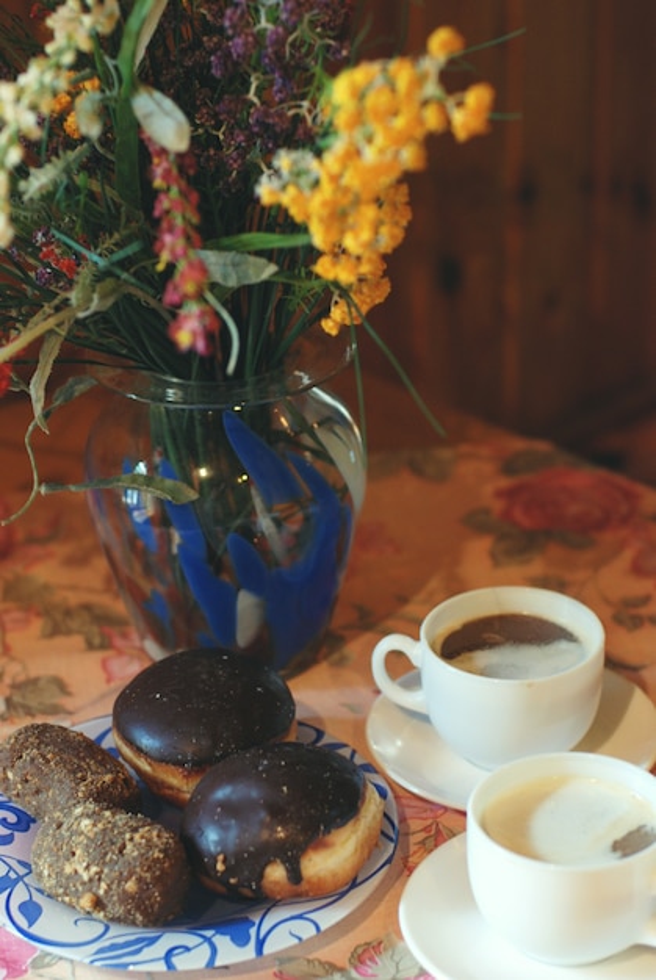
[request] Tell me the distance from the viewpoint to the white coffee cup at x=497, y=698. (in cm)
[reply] 93.2 centimeters
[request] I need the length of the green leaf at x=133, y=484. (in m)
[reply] 0.078 meters
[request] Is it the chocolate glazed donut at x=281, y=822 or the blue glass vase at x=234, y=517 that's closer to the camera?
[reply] the chocolate glazed donut
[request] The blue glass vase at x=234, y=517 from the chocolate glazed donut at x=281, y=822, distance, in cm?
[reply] 19.4 centimeters
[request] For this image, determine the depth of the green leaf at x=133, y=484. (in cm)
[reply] 97.8 centimeters
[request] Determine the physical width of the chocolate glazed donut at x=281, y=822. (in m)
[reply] 0.090 meters
